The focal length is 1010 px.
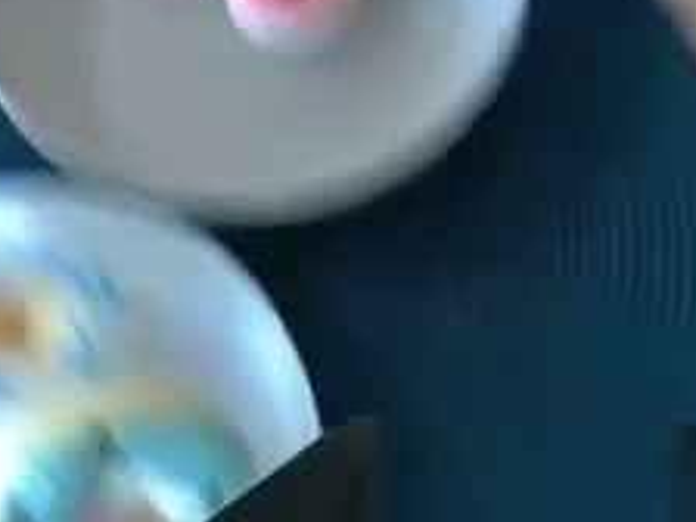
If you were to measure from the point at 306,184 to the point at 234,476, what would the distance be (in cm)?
9.9

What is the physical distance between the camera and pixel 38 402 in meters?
0.286

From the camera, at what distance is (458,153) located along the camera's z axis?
36.4 centimetres

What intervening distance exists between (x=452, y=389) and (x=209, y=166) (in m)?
0.112

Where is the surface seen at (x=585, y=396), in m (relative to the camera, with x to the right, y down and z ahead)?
(0.081, 0.046, 0.333)

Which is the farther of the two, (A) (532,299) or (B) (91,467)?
(A) (532,299)

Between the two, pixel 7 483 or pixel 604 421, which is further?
pixel 604 421

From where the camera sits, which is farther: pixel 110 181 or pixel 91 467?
pixel 110 181

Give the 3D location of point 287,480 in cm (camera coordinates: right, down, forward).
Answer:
(-0.5, 1.9, 8.8)

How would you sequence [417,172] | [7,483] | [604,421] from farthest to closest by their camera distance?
[417,172] > [604,421] > [7,483]

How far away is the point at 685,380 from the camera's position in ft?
1.090

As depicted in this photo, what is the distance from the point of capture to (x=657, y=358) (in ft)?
1.100

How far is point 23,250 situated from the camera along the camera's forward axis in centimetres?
32.6

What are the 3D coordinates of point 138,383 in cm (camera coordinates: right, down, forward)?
(-5.7, 3.4, 28.3)

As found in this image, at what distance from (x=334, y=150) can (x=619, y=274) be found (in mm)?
109

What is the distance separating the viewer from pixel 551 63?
37.3cm

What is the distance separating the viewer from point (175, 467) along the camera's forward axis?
0.915 ft

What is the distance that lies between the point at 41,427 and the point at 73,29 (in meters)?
0.166

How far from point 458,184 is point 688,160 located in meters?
0.085

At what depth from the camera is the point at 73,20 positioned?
14.92 inches

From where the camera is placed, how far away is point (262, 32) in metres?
0.374

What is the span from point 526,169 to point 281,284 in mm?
97

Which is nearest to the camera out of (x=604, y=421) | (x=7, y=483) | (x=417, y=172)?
(x=7, y=483)
